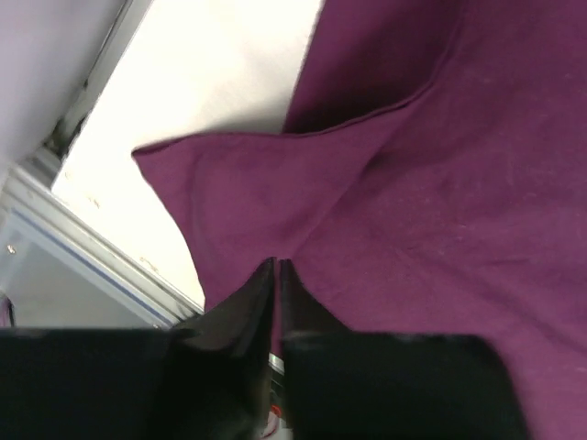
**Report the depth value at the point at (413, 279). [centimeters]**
22.0

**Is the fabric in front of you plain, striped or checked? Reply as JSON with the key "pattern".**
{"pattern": "plain"}

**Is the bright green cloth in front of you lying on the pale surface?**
The cloth is maroon, not green.

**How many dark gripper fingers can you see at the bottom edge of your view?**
Two fingers

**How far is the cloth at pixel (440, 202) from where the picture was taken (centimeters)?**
17.9

